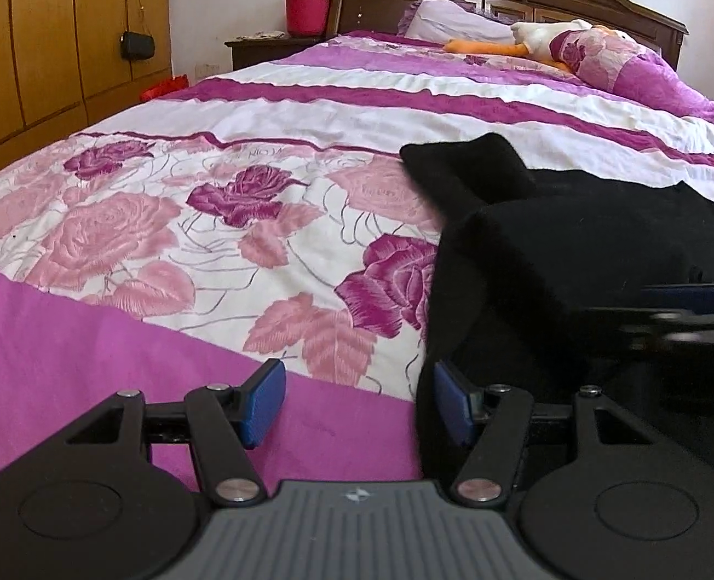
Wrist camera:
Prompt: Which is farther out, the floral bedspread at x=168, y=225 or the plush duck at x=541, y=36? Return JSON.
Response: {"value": "plush duck"}

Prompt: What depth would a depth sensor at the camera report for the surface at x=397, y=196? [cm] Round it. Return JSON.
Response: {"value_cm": 31}

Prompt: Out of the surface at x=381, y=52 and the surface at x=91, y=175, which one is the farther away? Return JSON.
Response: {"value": "surface at x=381, y=52"}

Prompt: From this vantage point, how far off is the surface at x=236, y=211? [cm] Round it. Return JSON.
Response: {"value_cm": 29}

